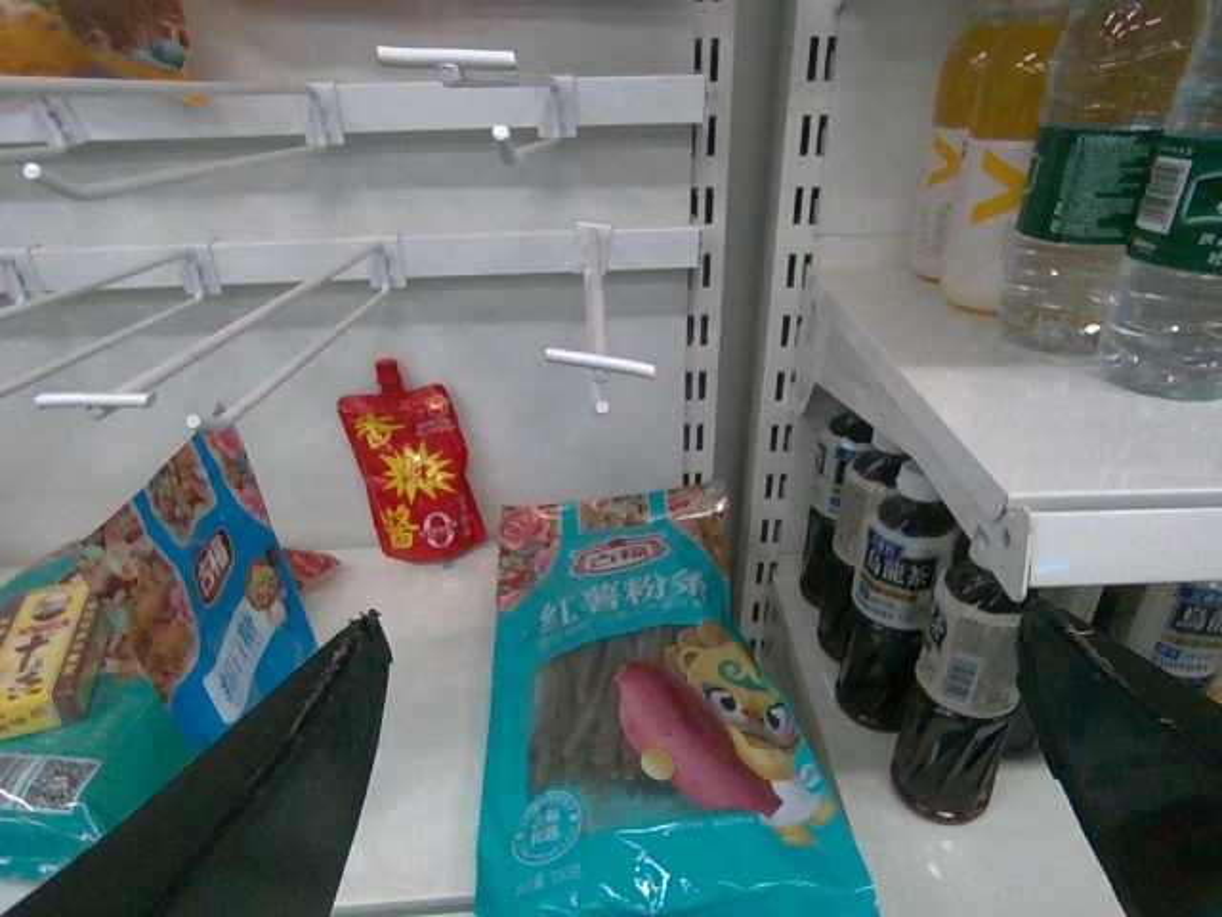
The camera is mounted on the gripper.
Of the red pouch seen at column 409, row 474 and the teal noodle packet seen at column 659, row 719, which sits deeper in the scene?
The red pouch is the more distant one.
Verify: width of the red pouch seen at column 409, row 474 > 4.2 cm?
yes
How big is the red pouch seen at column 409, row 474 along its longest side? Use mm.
It measures roughly 176 mm.
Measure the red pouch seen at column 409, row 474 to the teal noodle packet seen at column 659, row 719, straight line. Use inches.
It comes to 12.2 in.
